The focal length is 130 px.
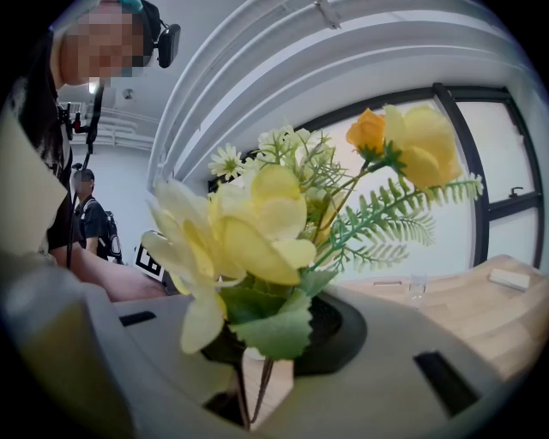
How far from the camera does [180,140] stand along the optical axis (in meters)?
0.975

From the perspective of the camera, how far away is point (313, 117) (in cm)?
79.6

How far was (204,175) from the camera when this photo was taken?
162.1 cm

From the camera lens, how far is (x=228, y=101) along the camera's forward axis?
0.746 meters

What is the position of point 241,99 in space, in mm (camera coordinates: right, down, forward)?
(-255, -871, 752)

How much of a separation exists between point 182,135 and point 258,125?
75.0 cm

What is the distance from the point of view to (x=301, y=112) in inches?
28.95

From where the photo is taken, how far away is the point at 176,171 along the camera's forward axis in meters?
1.601

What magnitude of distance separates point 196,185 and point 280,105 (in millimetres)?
1611

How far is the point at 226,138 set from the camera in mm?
999

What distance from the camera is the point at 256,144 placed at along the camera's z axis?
1055 millimetres

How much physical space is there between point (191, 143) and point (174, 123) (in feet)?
0.985

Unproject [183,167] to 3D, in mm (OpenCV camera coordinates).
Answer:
(-1282, -683, 1506)

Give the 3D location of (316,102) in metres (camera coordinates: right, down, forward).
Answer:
(0.256, -0.728, 0.644)

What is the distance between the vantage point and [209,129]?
3.217 feet
